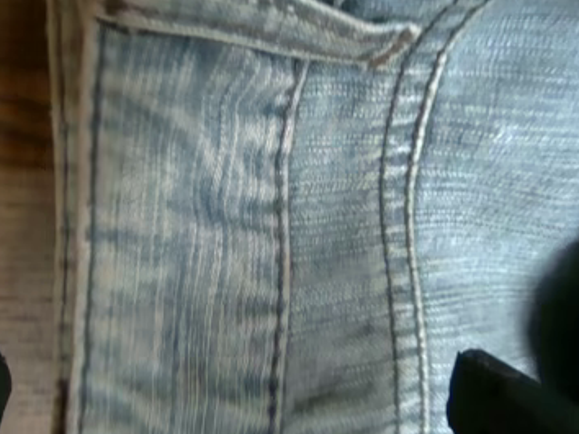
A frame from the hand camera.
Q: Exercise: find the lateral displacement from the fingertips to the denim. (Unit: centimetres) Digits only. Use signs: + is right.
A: 3.2
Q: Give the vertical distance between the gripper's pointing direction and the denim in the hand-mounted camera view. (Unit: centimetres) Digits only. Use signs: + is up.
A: 4.6
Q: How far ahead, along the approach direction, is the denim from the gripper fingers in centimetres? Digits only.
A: 3.1
